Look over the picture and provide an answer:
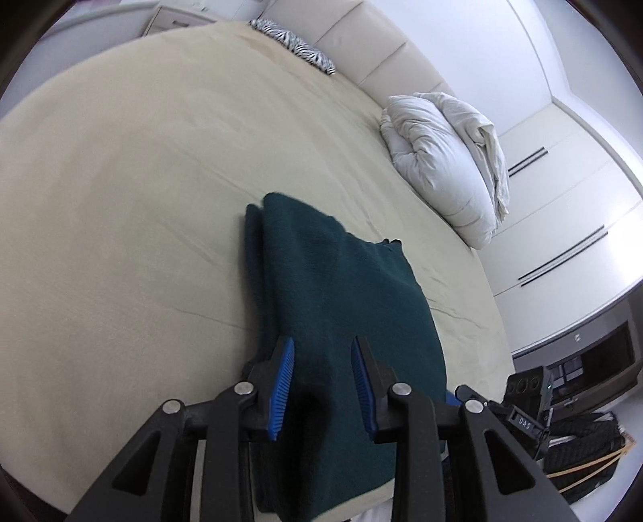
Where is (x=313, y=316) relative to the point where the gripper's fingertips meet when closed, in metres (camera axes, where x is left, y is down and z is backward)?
(0.005, -0.008, -0.038)

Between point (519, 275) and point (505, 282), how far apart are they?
0.448 feet

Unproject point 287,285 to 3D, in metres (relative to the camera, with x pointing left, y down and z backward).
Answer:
(0.023, 0.005, -0.167)

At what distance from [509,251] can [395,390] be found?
217.2 cm

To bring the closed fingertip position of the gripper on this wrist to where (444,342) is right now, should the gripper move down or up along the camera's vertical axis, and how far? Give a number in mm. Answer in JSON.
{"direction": "down", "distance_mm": 83}

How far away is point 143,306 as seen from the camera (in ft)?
0.385

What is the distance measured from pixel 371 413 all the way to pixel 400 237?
0.410 meters

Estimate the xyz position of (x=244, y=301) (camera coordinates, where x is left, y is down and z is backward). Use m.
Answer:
(0.055, 0.017, -0.170)

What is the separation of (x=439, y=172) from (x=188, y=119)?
67.9 cm

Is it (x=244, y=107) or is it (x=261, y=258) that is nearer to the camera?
(x=261, y=258)

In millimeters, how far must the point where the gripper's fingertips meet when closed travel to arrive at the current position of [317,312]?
45

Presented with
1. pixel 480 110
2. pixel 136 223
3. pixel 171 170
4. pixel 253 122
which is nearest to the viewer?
pixel 136 223

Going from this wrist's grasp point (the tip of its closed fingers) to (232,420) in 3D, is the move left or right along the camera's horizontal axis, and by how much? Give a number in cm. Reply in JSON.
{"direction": "left", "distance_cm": 2.6}

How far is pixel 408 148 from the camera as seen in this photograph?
0.762m

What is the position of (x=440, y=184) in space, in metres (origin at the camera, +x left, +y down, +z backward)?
(-0.369, -0.287, -0.663)

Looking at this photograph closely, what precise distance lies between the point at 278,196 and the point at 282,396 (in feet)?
0.547

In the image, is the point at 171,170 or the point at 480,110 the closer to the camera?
the point at 171,170

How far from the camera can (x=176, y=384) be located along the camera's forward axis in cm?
11.3

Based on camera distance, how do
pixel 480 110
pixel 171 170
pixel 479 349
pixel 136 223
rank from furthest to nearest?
pixel 480 110, pixel 479 349, pixel 171 170, pixel 136 223

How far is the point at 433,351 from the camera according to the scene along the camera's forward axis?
242 mm

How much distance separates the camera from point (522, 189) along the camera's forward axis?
5.084ft

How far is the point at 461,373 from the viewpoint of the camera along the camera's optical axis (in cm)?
40.7

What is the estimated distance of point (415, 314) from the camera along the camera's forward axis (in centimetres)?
25.3

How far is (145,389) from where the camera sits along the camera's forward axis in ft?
0.323

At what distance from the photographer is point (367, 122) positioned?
84.3 centimetres

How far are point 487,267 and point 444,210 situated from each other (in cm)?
137.8

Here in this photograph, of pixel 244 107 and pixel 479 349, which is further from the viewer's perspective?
pixel 479 349
